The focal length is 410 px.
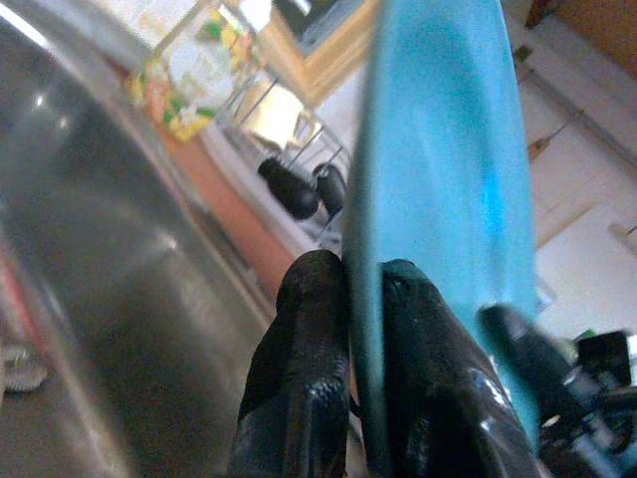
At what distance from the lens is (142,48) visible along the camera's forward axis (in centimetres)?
42.1

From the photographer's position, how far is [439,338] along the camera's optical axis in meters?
0.064

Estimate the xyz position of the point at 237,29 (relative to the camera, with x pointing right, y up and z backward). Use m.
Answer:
(-0.077, 0.192, -0.360)

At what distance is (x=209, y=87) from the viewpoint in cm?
37.5

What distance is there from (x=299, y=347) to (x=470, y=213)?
0.507 feet

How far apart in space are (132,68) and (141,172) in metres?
0.152

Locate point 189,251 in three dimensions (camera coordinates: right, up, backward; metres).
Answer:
(-0.094, -0.008, -0.283)

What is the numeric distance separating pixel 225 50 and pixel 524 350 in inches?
13.36

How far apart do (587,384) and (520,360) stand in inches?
1.34

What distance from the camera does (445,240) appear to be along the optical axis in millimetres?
174

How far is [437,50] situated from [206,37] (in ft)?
0.911

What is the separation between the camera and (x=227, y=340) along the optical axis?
0.261 meters

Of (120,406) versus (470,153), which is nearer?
(470,153)

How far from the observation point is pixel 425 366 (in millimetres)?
61

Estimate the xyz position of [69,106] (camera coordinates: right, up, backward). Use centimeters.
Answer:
(-19.1, 10.2, -29.9)

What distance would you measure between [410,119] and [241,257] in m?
0.192

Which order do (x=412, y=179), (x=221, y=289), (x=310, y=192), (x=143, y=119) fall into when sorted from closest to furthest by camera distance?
(x=412, y=179) → (x=221, y=289) → (x=143, y=119) → (x=310, y=192)

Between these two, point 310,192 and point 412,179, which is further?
point 310,192

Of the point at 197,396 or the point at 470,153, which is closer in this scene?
the point at 470,153

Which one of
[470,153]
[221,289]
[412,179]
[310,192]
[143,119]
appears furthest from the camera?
[310,192]

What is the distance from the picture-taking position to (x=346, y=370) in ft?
0.197

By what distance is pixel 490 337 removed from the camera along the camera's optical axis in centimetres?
22.8

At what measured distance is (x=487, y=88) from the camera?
0.175 meters
